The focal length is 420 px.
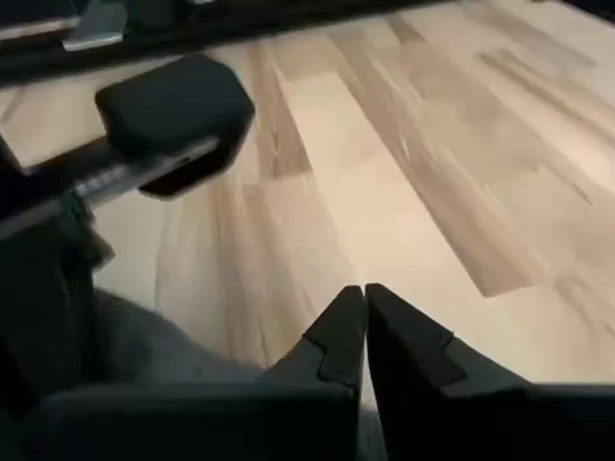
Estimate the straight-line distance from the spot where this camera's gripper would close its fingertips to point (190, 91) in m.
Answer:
0.085

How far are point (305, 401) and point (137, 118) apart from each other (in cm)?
11.0

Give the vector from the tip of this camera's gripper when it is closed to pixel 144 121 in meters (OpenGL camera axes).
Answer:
(-0.063, 0.052, -0.014)

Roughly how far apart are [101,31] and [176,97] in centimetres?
34.4

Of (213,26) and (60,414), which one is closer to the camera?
(60,414)

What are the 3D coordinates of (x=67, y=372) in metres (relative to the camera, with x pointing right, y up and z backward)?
(-0.069, -0.041, -0.122)

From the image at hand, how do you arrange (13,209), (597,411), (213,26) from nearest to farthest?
(597,411) → (13,209) → (213,26)

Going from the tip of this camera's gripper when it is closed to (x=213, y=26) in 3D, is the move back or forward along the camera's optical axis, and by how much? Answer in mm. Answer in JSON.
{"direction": "forward", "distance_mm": 289}

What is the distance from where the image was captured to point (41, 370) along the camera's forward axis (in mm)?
117

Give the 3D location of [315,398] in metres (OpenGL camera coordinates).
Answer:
(0.001, -0.014, -0.035)

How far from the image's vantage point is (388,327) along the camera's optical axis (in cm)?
7.9

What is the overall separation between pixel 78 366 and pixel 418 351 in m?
0.106

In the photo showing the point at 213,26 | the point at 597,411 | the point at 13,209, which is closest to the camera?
the point at 597,411

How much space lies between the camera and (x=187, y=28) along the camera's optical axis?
396mm

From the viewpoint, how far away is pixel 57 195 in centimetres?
12.3

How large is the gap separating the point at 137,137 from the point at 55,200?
3.0 cm

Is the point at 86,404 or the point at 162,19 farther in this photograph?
the point at 162,19

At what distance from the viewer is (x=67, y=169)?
0.422 ft

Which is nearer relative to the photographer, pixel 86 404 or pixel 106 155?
pixel 86 404

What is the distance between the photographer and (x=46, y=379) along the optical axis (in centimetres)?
11.7

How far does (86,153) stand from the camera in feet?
0.437

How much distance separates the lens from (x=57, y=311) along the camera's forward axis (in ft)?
0.394

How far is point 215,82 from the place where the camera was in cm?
13.4

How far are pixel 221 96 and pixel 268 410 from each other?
0.389ft

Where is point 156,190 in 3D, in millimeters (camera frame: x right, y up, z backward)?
(-61, 17, -173)
